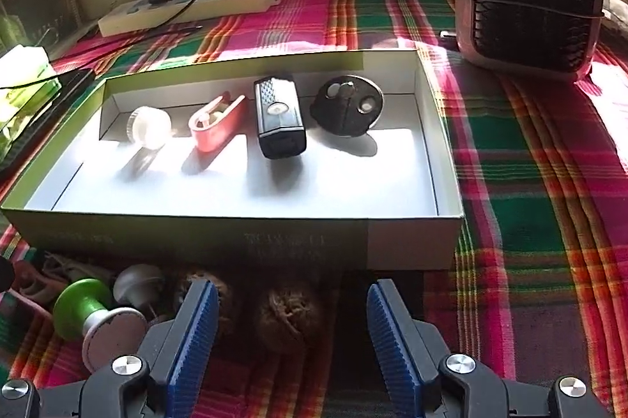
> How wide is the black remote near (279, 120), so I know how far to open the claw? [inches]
That'd be about 1.0 inches.
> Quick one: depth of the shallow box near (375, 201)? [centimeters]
I'd estimate 19.9 centimeters.
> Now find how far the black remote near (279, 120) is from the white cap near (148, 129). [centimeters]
roughly 9.1 centimeters
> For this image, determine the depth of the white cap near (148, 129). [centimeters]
Approximately 24.8 centimeters.
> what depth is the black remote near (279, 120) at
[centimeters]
The depth is 22.4 centimeters.
